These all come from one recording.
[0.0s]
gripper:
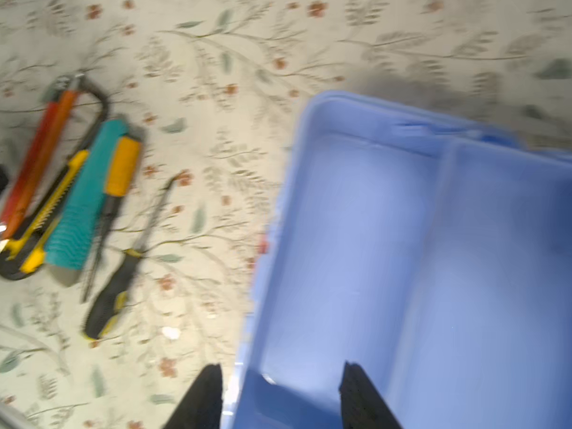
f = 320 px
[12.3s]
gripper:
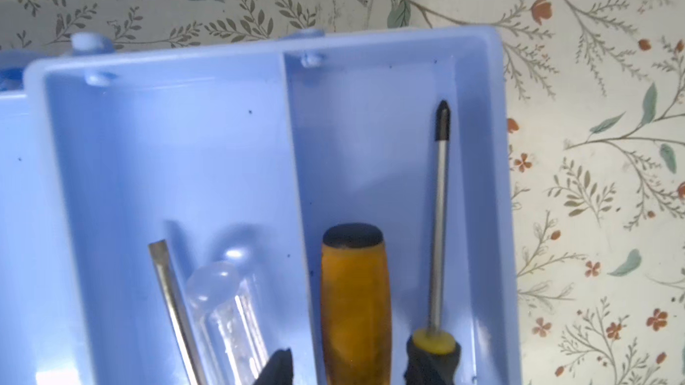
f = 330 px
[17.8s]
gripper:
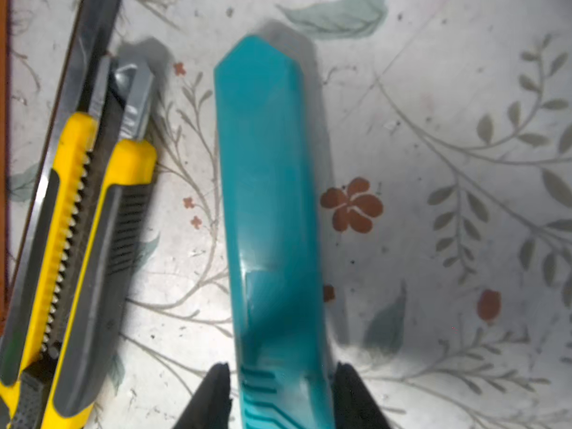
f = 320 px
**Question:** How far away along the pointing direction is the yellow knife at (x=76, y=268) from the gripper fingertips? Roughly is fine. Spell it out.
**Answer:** three centimetres

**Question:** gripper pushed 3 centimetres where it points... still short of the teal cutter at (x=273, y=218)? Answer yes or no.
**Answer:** no

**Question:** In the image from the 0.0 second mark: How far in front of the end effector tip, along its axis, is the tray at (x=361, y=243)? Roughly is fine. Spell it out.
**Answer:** eighteen centimetres

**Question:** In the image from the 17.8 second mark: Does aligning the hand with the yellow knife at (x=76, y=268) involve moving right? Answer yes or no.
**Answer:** no

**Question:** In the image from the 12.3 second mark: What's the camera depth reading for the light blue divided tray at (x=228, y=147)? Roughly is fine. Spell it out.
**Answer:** eleven centimetres

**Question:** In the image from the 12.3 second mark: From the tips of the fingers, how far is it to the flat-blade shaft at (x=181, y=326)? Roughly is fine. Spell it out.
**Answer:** five centimetres

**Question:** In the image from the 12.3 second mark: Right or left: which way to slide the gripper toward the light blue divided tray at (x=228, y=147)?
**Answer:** left

